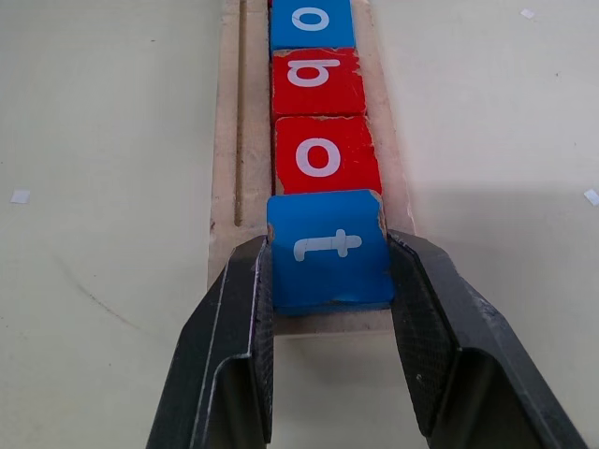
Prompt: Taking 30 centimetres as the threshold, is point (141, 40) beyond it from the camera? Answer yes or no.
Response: no

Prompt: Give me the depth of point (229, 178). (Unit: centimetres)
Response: 11 centimetres, roughly.

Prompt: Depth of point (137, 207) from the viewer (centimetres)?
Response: The depth is 11 centimetres.

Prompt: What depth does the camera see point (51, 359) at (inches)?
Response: The camera is 4 inches from point (51, 359).

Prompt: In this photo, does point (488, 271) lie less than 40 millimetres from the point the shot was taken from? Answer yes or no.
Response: no

